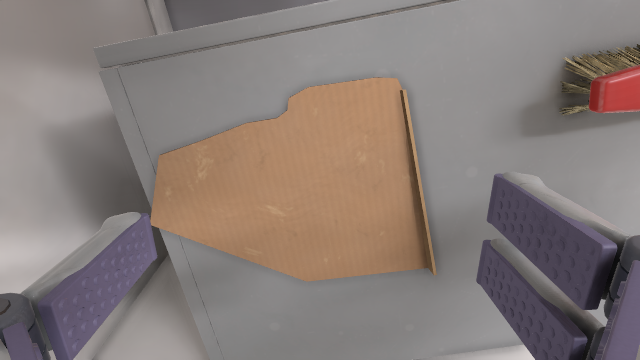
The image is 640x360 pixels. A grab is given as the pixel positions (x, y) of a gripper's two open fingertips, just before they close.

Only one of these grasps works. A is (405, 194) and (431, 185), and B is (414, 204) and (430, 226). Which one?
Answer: A

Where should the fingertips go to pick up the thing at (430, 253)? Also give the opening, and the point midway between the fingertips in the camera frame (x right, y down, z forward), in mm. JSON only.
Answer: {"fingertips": [[405, 191], [432, 185]], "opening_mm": 27, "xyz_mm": [100, 8, 355]}

